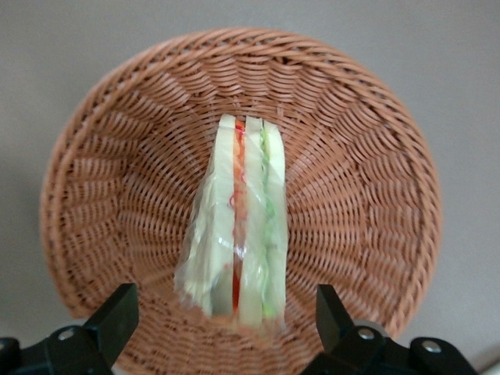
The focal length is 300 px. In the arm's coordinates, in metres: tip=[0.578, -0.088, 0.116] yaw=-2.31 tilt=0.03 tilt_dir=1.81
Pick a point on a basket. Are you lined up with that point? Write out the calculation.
Basket: pixel (117, 156)
Where the gripper would land: (229, 288)
Error right in the image ≈ -0.096 m
Error up in the image ≈ 0.065 m
Image right, in the arm's axes = (cos(yaw), sin(yaw)) = (cos(-2.31), sin(-2.31)) = (-0.674, -0.739)
Image up, in the arm's axes = (-sin(yaw), cos(yaw)) = (0.739, -0.674)
Move = error right · image right + error up · image up = -0.096 · (-0.674, -0.739) + 0.065 · (0.739, -0.674) = (0.113, 0.027) m
Goal = tip + move = (0.578, -0.088) + (0.113, 0.027) = (0.691, -0.061) m
Distance to move = √(0.113² + 0.027²) = 0.116 m
Lined up (within 0.02 m)? 0.116 ≥ 0.02, so no
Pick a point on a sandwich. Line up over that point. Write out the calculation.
Sandwich: pixel (238, 233)
Where the gripper would land: (229, 288)
Error right in the image ≈ 0.005 m
Error up in the image ≈ 0.029 m
Image right, in the arm's axes = (cos(yaw), sin(yaw)) = (cos(-2.31), sin(-2.31)) = (-0.674, -0.739)
Image up, in the arm's axes = (-sin(yaw), cos(yaw)) = (0.739, -0.674)
Move = error right · image right + error up · image up = 0.005 · (-0.674, -0.739) + 0.029 · (0.739, -0.674) = (0.018, -0.023) m
Goal = tip + move = (0.578, -0.088) + (0.018, -0.023) = (0.596, -0.111) m
Distance to move = √(0.018² + (-0.023)²) = 0.029 m
Lined up already (within 0.02 m)? 0.029 ≥ 0.02, so no
